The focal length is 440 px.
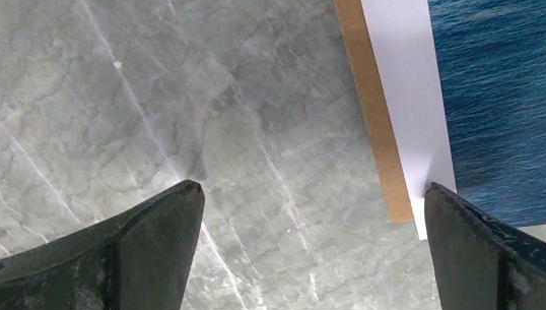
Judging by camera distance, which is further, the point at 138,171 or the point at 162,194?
the point at 138,171

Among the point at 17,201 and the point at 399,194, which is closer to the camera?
the point at 399,194

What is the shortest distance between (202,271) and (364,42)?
0.127m

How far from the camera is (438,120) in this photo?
13.1 cm

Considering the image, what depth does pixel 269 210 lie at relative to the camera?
6.62 inches

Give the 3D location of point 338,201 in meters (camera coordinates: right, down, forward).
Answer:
(0.024, 0.017, 0.159)

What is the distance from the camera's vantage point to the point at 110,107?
149mm

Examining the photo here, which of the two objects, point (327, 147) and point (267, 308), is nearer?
point (327, 147)

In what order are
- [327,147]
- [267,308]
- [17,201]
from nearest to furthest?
[327,147]
[17,201]
[267,308]

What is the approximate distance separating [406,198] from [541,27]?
2.81 inches

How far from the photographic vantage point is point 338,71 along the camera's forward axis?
12.7 cm

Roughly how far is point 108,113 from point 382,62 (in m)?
0.090

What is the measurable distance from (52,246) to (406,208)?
0.364 feet

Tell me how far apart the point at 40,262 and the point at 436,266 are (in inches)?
4.01

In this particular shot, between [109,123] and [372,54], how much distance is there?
0.297ft

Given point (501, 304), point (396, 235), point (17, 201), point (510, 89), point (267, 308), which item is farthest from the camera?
point (267, 308)

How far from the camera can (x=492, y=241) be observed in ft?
0.290

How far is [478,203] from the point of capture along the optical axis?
0.487 ft

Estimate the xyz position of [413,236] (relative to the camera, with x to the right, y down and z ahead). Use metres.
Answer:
(0.054, 0.031, 0.164)

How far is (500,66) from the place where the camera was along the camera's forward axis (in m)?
0.116

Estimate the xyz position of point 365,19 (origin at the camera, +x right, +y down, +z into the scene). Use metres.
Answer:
(0.025, -0.036, 0.115)

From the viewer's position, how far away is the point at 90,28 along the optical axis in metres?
0.132

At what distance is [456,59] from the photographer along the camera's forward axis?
11.7 cm
